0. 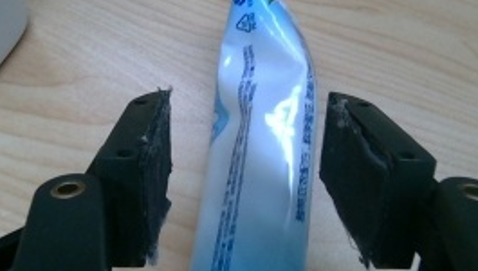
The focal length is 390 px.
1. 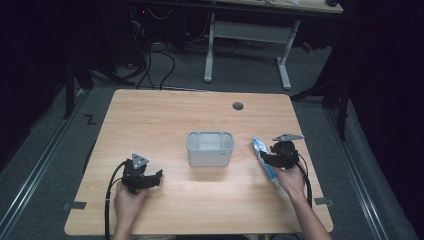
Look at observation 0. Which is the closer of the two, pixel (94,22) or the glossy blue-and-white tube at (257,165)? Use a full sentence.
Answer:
Of pixel (94,22) and the glossy blue-and-white tube at (257,165), the shallower in depth is the glossy blue-and-white tube at (257,165).
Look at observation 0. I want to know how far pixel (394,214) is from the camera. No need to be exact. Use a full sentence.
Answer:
The estimated depth of pixel (394,214) from the camera is 8 cm.
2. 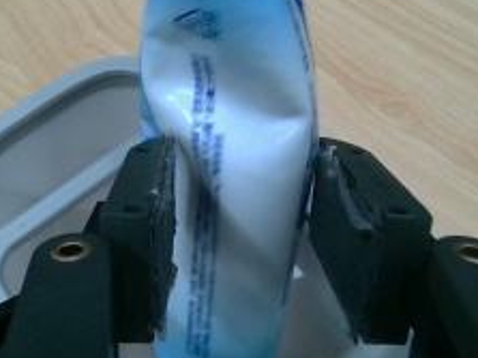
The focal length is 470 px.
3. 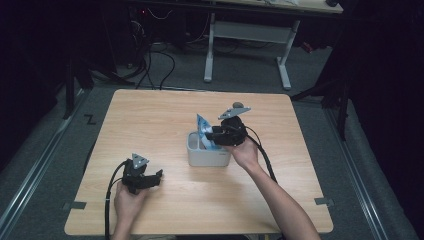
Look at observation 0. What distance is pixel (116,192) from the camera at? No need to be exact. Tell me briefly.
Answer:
The z-distance from the camera to pixel (116,192) is 7 cm.
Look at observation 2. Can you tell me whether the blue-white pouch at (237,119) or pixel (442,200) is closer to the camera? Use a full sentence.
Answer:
In the depth comparison of the blue-white pouch at (237,119) and pixel (442,200), the closer one is the blue-white pouch at (237,119).
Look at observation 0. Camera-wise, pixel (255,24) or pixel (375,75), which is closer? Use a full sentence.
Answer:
Between pixel (255,24) and pixel (375,75), the one closer to the camera is pixel (255,24).
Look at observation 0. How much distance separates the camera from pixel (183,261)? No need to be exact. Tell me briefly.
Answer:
Pixel (183,261) sits 15 cm from the camera.
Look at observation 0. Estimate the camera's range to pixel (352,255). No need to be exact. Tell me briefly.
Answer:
Pixel (352,255) is at a depth of 16 cm.
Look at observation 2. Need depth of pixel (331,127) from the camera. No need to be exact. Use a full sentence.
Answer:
From where the picture was taken, pixel (331,127) is about 27 cm away.
